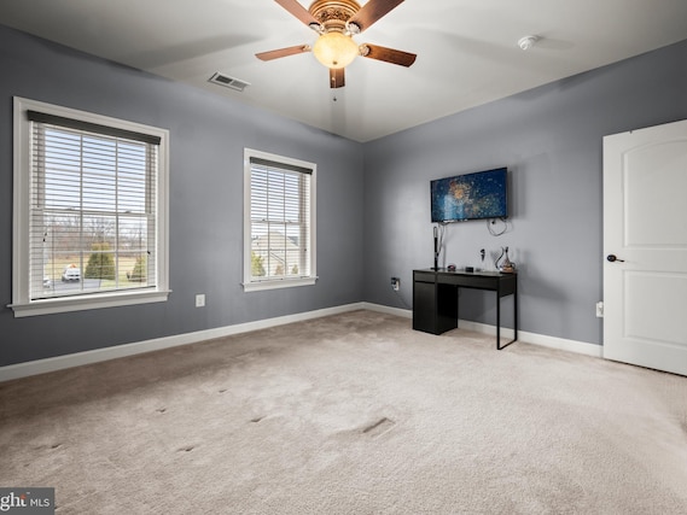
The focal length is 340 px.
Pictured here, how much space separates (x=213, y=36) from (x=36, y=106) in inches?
60.5

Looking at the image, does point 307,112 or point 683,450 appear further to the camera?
point 307,112

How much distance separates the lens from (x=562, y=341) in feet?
11.1

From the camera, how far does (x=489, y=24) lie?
2566mm

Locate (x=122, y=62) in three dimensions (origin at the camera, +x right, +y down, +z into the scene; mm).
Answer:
(-2034, -1808, 3256)

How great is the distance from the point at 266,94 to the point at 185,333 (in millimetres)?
2757

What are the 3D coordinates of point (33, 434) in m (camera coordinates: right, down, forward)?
(-1.73, 0.99, 1.99)

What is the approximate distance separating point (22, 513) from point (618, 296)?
4127 mm

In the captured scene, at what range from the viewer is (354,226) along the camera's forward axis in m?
5.45

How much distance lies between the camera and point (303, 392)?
2.49 m

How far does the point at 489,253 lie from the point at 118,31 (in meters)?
4.07

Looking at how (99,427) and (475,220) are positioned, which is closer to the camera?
(99,427)

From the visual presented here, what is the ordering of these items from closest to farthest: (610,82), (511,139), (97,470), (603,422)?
(97,470) → (603,422) → (610,82) → (511,139)

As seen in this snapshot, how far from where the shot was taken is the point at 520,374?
275cm

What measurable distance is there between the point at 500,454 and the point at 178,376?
240 centimetres

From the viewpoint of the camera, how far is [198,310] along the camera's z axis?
383cm

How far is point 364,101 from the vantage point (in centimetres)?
399

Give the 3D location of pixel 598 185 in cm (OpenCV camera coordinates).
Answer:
(240, -68, 313)

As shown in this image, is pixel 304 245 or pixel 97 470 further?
pixel 304 245

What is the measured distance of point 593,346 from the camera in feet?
10.4

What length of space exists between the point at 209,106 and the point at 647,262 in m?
4.53

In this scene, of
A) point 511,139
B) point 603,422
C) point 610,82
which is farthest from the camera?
point 511,139

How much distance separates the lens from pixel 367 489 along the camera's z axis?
1.50 meters
